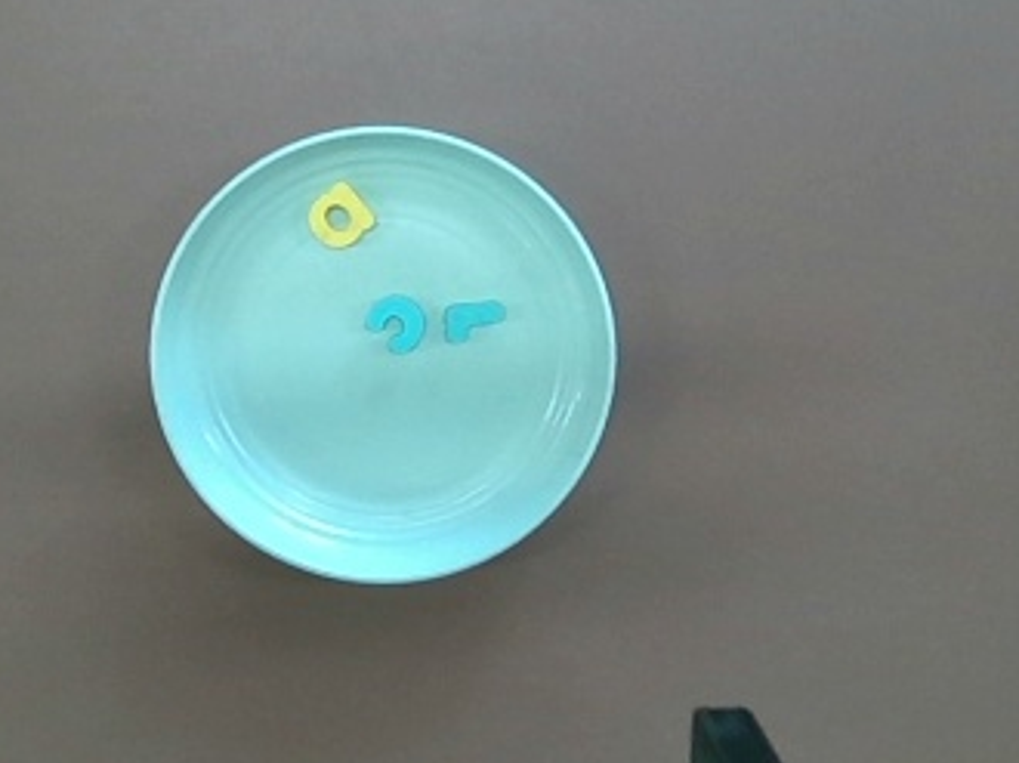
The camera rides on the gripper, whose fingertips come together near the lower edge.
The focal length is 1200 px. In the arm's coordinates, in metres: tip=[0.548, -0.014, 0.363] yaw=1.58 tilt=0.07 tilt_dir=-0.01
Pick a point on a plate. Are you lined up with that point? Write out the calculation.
Plate: pixel (396, 452)
Going straight down, the gripper lands at: (395, 297)
Offset right in the image ≈ -0.001 m
Offset up in the image ≈ -0.070 m
Image right, in the arm's axes = (cos(yaw), sin(yaw)) = (cos(1.58), sin(1.58)) = (-0.009, 1.000)
Image up, in the arm's axes = (-sin(yaw), cos(yaw)) = (-1.000, -0.009)
Move = offset right × image right + offset up × image up = -0.001 × (-0.009, 1.000) + (-0.070) × (-1.000, -0.009) = (0.070, 0.000) m
New position = tip + move = (0.548, -0.014) + (0.070, 0.000) = (0.618, -0.014) m
Length of the move = √(0.070² + 0.000²) = 0.070 m
Lined up (within 0.02 m)? 0.070 ≥ 0.02, so no
